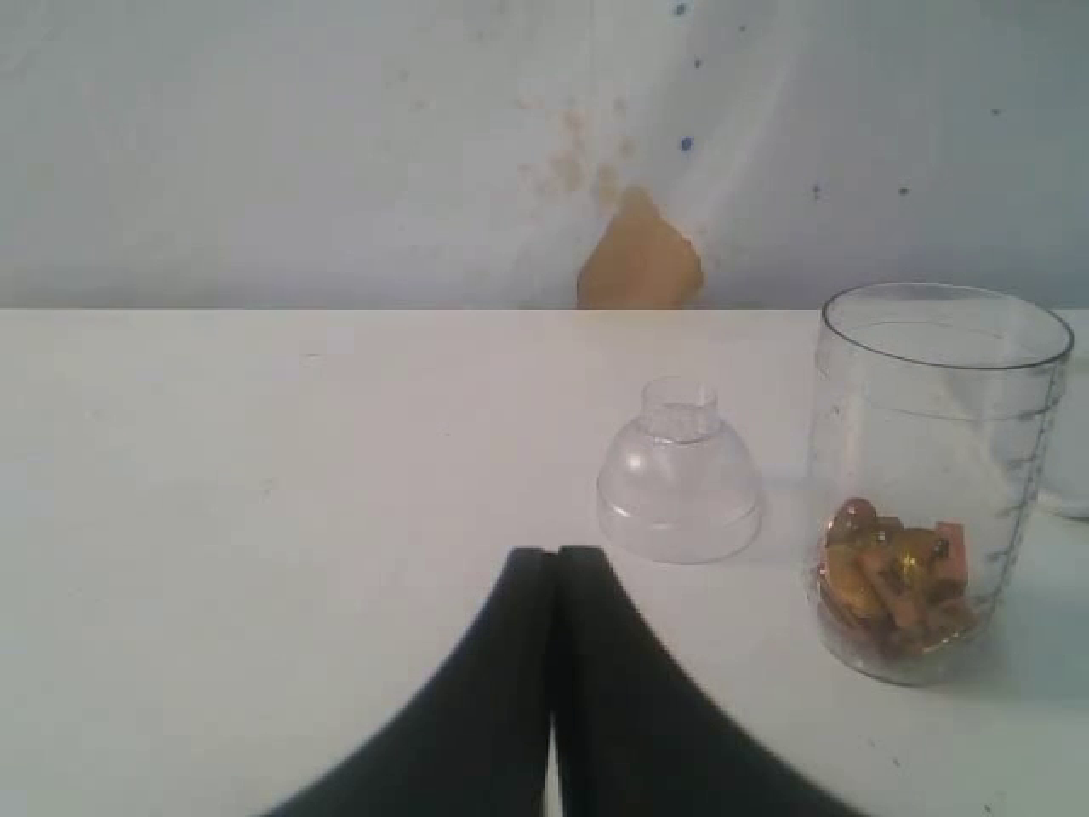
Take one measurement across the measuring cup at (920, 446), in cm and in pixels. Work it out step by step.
True size ≈ 13.5 cm
Endpoints: (869, 674), (957, 286)
Size in the image = √((957 − 869)² + (674 − 286)²) = 398 px
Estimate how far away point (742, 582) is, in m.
0.338
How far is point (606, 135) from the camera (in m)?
0.562
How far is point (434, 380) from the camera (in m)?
0.512
